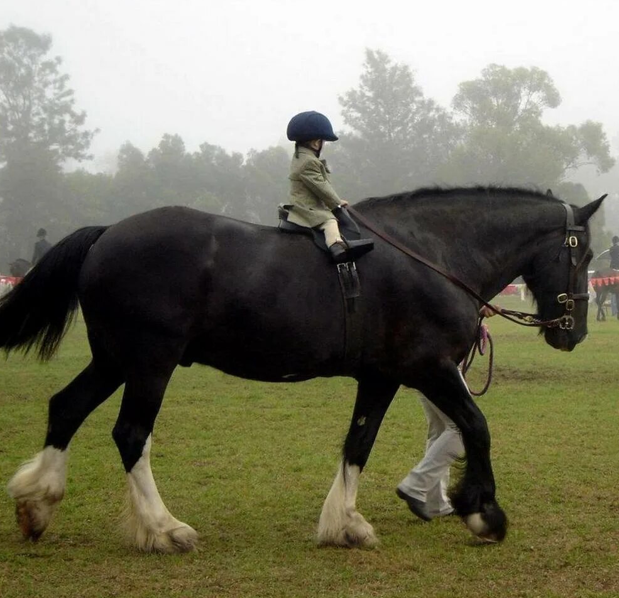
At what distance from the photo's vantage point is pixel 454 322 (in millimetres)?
5669

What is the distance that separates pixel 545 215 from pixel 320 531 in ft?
9.38

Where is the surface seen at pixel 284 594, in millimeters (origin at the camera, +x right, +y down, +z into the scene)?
(-136, 1595, 4511)

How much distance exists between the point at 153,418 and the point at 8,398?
22.0 feet

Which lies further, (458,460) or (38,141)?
(38,141)

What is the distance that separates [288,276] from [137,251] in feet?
3.28

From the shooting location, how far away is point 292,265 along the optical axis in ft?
18.3

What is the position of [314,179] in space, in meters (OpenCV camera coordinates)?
(0.03, -0.82, 5.70)

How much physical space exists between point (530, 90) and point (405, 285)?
59201 millimetres

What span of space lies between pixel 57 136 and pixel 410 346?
56.1 metres

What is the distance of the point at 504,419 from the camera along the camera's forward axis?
9955 millimetres

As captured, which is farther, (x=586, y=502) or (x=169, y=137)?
(x=169, y=137)

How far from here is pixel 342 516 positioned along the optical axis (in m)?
5.56

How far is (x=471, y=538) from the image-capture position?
224 inches

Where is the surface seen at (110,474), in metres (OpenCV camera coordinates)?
(-1.74, 1.53, 7.31)

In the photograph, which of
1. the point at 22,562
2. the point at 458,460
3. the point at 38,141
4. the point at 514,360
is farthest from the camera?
the point at 38,141

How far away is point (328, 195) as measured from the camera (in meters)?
5.65

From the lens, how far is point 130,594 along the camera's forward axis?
4502 mm

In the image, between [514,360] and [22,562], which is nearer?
[22,562]

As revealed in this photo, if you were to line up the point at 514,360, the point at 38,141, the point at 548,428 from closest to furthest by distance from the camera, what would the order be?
the point at 548,428, the point at 514,360, the point at 38,141

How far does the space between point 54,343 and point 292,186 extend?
2037 millimetres

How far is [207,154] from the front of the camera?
58714 mm

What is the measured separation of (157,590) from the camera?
4.58m
